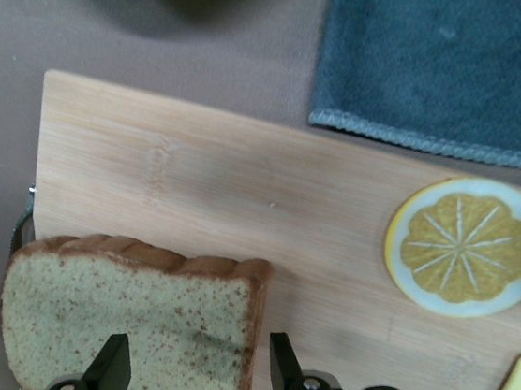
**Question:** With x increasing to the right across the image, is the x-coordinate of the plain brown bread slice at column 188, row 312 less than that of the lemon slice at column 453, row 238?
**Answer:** Yes

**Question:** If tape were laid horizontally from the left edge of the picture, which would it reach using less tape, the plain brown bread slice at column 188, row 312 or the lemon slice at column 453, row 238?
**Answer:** The plain brown bread slice

